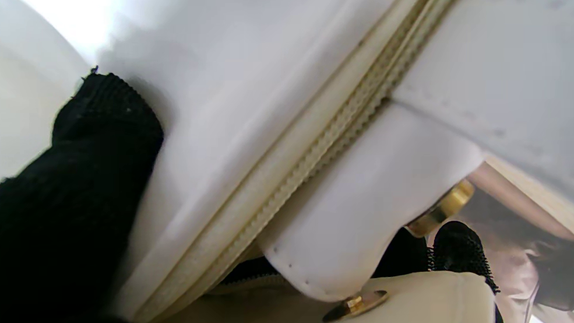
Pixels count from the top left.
**i need the depth for the spot at (x=514, y=271)**
0.414 m

**Need depth of the spot at (x=524, y=310) from the camera.**
0.412 m

**Camera distance of the spot at (x=479, y=218)?**
0.420 m

**Work out how far the spot at (x=554, y=246) is from the camera's viewpoint.**
0.409 m

**Depth reading at the spot at (x=514, y=253)?**
0.414 m

**what depth is the spot at (x=573, y=297) at**
0.405 m

**Range to the spot at (x=535, y=223)?**
0.412 m

**The spot at (x=554, y=246) to the spot at (x=479, y=218), how far?**
0.114 m

